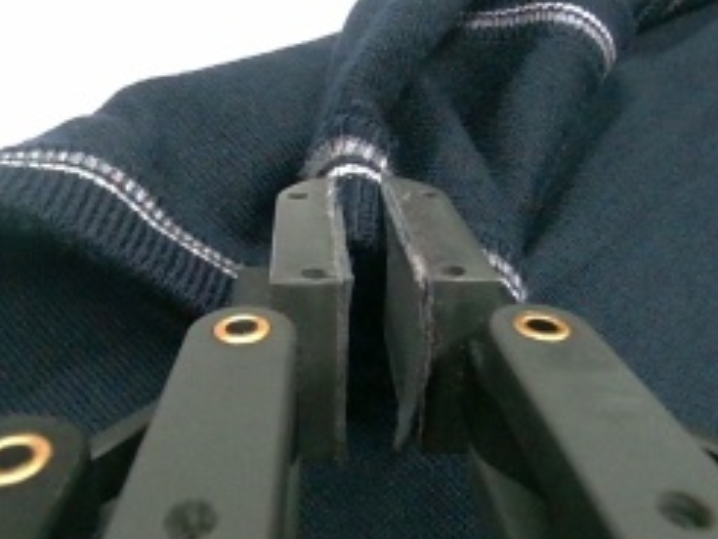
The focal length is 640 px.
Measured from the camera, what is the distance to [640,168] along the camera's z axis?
194 millimetres

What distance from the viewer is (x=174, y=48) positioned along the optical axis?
21.0 cm

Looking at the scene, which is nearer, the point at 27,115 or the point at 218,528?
the point at 218,528

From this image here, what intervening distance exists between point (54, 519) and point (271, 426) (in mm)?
21

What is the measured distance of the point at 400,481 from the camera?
0.112 meters

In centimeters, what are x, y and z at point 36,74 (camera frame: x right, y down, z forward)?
(-10.0, -6.0, 19.0)

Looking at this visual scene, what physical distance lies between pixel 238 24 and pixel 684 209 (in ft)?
0.517

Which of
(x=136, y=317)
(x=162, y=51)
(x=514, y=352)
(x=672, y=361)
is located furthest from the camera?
(x=162, y=51)

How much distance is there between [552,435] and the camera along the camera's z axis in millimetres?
62

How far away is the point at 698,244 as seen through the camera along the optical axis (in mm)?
178

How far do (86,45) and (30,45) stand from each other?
17 mm

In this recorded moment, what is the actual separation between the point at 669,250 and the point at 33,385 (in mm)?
158

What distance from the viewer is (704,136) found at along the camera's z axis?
8.35 inches

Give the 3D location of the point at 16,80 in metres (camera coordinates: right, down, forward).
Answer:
(-0.105, -0.058, 0.187)

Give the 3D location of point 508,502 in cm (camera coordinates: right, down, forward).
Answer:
(1.8, 2.8, 7.8)

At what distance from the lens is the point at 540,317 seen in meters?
0.081

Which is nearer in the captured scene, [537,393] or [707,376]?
[537,393]

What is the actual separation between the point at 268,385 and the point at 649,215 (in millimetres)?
148

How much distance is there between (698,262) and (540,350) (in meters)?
0.122

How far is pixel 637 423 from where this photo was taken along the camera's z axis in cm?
6.4

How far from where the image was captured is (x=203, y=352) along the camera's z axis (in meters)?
0.072

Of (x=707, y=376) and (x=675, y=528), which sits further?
(x=707, y=376)

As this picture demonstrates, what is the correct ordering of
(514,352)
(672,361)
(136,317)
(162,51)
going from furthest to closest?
(162,51), (672,361), (136,317), (514,352)
